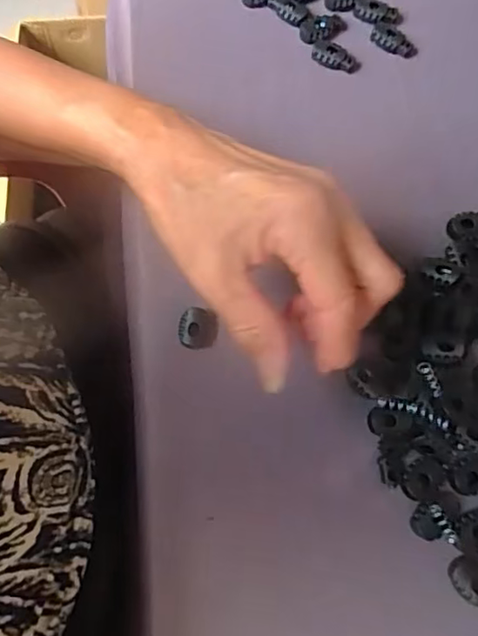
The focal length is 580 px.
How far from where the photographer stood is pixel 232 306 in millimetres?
243

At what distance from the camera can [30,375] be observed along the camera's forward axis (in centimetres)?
31.1

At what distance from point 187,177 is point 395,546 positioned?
20.9 centimetres

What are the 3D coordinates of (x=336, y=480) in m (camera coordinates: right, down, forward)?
(0.050, 0.084, 0.310)

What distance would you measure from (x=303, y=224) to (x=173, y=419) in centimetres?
14.5

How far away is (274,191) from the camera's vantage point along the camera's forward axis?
8.99 inches

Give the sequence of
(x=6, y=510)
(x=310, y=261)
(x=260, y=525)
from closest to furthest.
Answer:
(x=310, y=261)
(x=6, y=510)
(x=260, y=525)

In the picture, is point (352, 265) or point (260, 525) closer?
point (352, 265)

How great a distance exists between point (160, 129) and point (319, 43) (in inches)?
7.20

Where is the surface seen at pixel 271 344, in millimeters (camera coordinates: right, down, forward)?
(13, 11, 247)

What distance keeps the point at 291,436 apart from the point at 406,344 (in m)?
0.079

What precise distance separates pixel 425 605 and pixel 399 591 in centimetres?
1.4

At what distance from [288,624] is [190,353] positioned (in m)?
0.141

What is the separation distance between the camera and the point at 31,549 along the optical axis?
28.5 centimetres

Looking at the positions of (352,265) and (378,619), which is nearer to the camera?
(352,265)

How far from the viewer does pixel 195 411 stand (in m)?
0.319

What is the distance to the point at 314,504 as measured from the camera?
12.10 inches

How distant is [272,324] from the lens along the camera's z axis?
0.799 ft

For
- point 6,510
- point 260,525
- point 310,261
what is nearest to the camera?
point 310,261

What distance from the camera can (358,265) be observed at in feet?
0.802

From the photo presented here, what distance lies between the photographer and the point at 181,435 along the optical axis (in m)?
0.317

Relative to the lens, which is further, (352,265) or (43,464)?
(43,464)

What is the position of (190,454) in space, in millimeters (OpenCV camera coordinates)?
(-26, 72, 314)
